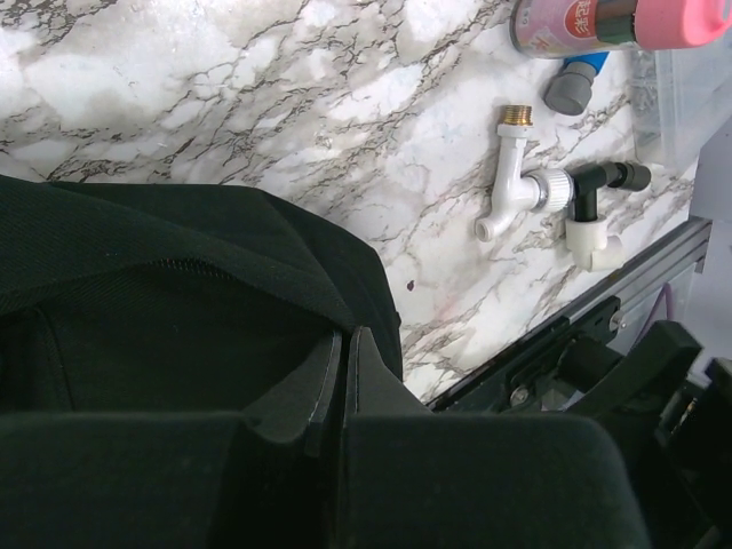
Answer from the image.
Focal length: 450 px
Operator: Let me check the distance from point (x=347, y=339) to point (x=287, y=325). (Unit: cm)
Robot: Around 7.5 cm, point to point.
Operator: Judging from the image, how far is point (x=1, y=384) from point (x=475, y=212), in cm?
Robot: Somewhere around 33.2 cm.
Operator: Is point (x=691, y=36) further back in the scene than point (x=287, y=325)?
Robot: yes
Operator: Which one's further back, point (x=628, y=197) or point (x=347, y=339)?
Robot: Point (x=628, y=197) is further.
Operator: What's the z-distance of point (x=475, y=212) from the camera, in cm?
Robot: Estimated at 38.2 cm.
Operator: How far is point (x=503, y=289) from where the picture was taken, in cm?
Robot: Roughly 44.5 cm.
